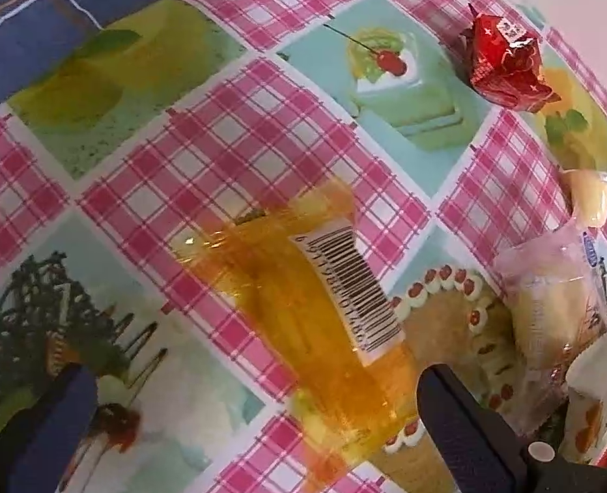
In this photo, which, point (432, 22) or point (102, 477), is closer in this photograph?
point (102, 477)

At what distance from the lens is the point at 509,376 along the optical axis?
194 millimetres

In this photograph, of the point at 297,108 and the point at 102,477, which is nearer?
the point at 102,477

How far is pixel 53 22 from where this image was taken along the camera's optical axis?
6.55 inches

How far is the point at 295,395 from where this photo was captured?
15.8 centimetres

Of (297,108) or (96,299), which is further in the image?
(297,108)

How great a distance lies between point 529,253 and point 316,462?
14.0cm

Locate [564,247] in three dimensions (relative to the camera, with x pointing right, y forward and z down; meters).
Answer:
(0.133, 0.171, 0.000)

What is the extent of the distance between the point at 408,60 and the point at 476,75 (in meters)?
0.046

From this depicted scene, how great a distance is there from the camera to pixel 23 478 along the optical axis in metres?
0.054

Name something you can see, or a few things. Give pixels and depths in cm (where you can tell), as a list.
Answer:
- pudding cup (589, 196): 22.1 cm
- clear orange snack packet (315, 323)
- red foil snack (507, 62): 21.0 cm

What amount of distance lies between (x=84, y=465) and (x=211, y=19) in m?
0.229

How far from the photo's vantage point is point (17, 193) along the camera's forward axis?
141 mm

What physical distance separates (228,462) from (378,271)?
10.7 cm

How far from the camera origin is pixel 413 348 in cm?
17.9

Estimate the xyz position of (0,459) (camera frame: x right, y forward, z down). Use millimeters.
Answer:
(-58, 53, 42)

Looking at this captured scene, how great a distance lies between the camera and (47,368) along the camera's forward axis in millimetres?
129

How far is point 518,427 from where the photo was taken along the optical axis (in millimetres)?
188
